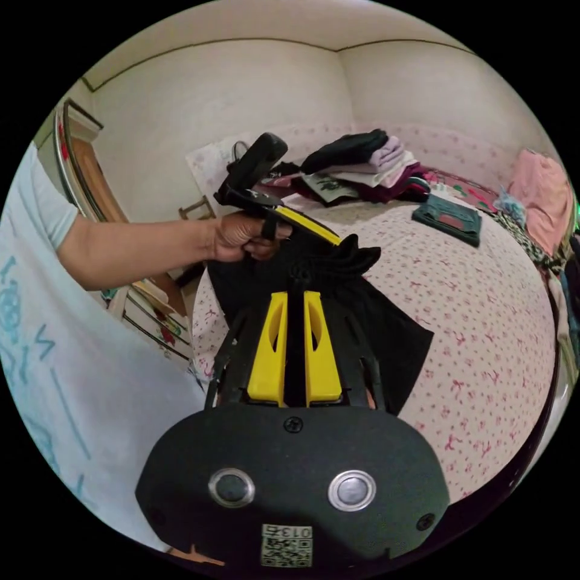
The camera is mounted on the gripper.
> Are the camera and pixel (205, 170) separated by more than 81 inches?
no
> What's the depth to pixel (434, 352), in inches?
8.3 inches
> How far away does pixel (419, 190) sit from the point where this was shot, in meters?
0.499 meters
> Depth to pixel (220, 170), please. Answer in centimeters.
139.9 centimeters
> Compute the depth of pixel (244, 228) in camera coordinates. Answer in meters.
0.223 meters
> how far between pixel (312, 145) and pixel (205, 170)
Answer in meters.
1.292 meters
